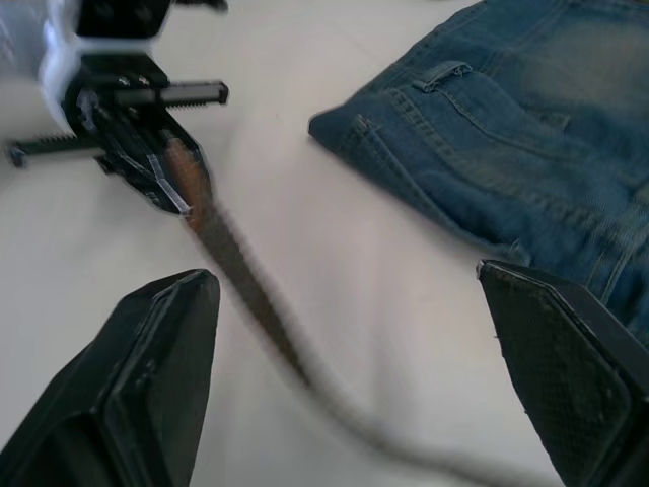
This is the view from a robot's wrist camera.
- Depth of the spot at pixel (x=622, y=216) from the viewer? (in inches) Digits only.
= 8.8
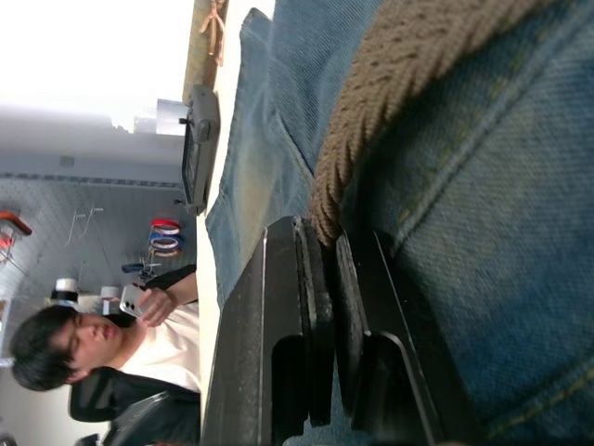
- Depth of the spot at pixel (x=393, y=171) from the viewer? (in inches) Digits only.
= 3.3
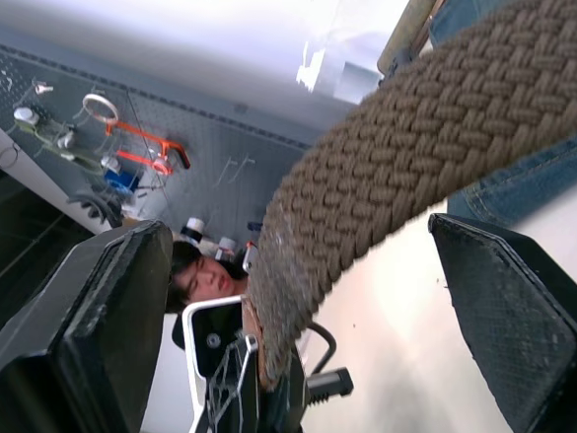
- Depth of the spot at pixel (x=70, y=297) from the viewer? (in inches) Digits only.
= 2.4
